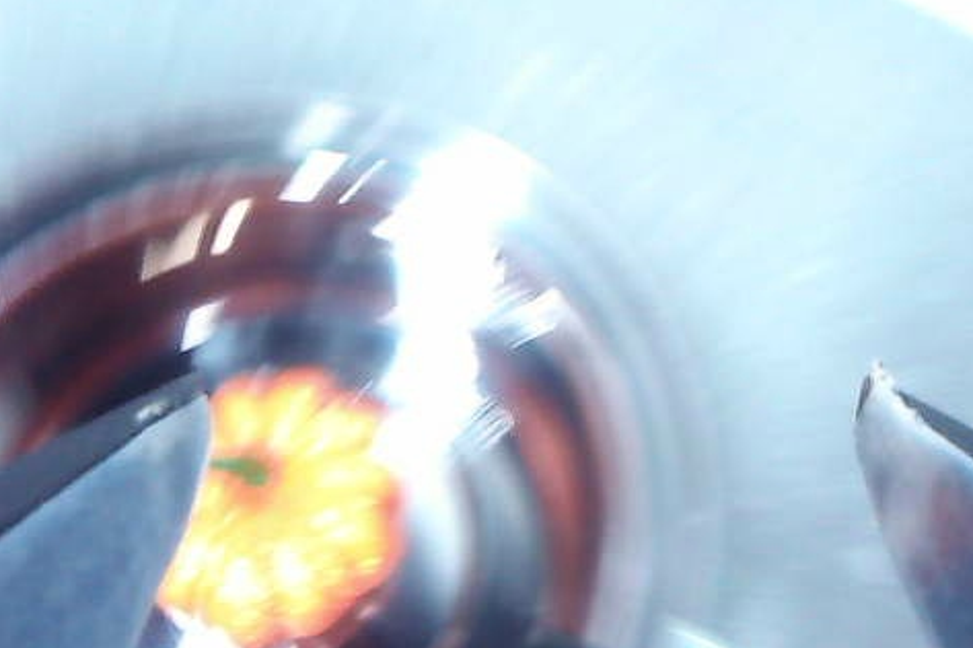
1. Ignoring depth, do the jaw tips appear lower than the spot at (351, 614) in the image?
No.
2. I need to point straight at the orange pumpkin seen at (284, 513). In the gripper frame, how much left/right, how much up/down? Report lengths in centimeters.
Shift 7.3 centimeters left and 10.5 centimeters down.
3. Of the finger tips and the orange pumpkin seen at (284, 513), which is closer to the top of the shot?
The finger tips are closer to the top edge than the orange pumpkin seen at (284, 513).
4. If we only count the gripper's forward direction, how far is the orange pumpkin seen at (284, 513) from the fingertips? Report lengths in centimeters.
Around 10.7 centimeters to go.
